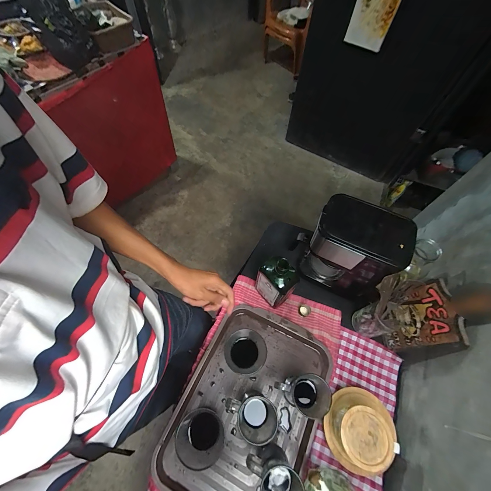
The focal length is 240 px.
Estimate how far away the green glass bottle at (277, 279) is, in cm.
59.9
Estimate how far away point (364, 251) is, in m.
0.55
